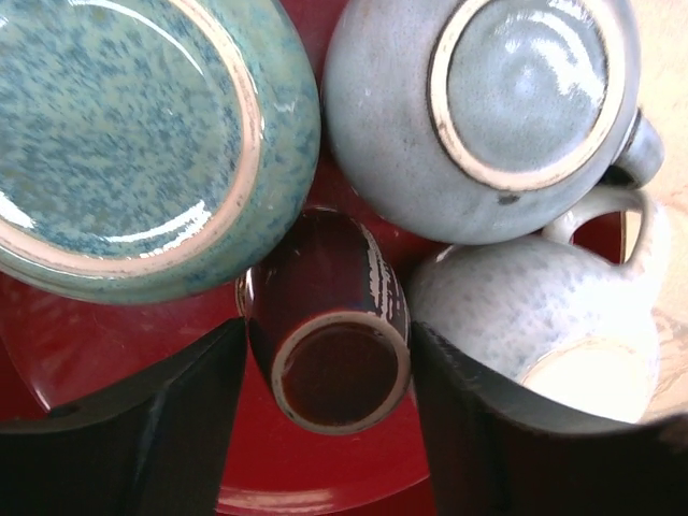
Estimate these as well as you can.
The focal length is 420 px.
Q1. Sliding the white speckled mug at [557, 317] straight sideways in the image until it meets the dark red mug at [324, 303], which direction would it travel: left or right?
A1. left

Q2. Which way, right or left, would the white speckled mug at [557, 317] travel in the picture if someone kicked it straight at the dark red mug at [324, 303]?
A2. left

